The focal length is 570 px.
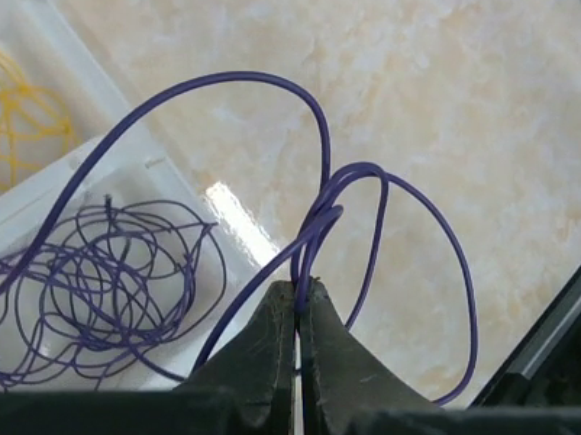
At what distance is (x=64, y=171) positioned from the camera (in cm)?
29.6

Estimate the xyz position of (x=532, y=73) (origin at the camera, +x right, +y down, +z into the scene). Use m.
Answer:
(0.229, -0.136, 0.531)

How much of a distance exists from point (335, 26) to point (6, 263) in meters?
0.30

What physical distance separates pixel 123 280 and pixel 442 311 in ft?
0.84

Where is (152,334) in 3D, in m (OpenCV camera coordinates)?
(-0.091, 0.077, 0.372)

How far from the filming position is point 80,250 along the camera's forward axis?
1.172 feet

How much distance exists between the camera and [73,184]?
0.948ft

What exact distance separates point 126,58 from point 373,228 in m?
0.22

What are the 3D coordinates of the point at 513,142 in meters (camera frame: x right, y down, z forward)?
(0.203, -0.068, 0.513)

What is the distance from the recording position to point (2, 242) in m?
0.28

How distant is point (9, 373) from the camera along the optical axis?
341 mm

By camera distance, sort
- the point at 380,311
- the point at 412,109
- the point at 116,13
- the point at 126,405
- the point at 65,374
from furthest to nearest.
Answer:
1. the point at 412,109
2. the point at 380,311
3. the point at 116,13
4. the point at 65,374
5. the point at 126,405

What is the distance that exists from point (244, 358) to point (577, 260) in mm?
515

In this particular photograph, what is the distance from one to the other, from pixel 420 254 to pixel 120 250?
23.7 cm

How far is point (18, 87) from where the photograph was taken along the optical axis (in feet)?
1.18

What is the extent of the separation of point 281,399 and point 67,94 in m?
0.33

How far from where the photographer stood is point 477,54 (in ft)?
1.67

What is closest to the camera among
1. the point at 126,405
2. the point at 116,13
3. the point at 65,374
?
the point at 126,405

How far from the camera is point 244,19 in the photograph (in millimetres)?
430

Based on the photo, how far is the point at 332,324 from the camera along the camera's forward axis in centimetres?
11.0

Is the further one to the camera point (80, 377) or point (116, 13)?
point (116, 13)

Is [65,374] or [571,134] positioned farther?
[571,134]

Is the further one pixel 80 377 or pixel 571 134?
pixel 571 134
